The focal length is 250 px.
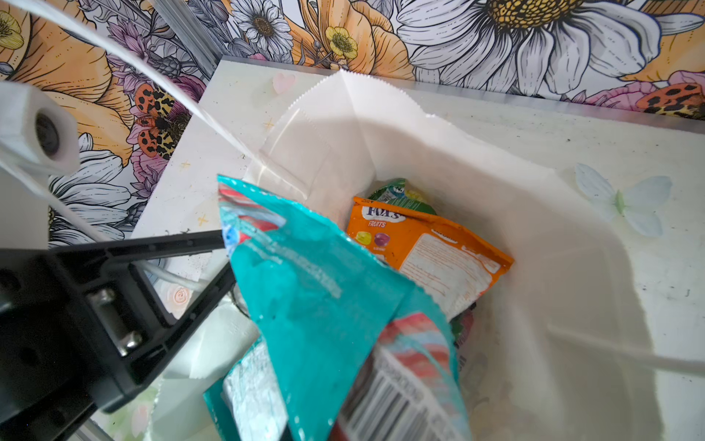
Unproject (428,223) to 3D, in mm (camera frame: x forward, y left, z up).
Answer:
(196, -65, 5)

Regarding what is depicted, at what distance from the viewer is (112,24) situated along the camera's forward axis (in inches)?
16.69

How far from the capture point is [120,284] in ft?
0.375

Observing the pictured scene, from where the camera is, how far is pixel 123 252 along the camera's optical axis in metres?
0.115

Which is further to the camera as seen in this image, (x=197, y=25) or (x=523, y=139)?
(x=197, y=25)

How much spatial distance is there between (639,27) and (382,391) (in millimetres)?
457

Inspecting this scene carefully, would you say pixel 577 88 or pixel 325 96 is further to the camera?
pixel 577 88

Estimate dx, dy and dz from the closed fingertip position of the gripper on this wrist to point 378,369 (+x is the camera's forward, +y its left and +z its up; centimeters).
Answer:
(-2.7, -0.8, 1.5)

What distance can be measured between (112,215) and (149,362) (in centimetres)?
56.0

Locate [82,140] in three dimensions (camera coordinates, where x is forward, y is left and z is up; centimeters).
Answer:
(43.1, 46.0, 14.7)

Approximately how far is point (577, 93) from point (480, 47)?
0.159m

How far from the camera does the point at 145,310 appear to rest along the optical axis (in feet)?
0.392

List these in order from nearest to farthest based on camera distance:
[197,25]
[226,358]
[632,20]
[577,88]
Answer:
[226,358]
[632,20]
[577,88]
[197,25]

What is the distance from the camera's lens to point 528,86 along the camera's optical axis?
15.06 inches

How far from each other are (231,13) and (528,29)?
1.626 ft

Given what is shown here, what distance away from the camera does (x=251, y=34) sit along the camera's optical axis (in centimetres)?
49.5

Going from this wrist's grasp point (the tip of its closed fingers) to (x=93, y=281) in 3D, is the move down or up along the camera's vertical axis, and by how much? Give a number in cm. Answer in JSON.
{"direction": "up", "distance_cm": 3.0}

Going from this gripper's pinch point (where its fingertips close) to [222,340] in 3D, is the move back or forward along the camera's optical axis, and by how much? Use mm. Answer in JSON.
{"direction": "forward", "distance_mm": 47}

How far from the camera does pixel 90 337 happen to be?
0.101 metres

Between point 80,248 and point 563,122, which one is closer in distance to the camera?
point 80,248

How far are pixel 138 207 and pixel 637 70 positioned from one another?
873 mm

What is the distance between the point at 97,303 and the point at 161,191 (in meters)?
0.489

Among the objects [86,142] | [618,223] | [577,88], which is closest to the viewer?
[618,223]

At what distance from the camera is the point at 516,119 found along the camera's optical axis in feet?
1.248

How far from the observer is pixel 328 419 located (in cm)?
6.0

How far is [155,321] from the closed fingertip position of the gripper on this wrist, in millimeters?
98

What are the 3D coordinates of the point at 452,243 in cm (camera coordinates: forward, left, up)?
(18.8, -8.1, -0.9)
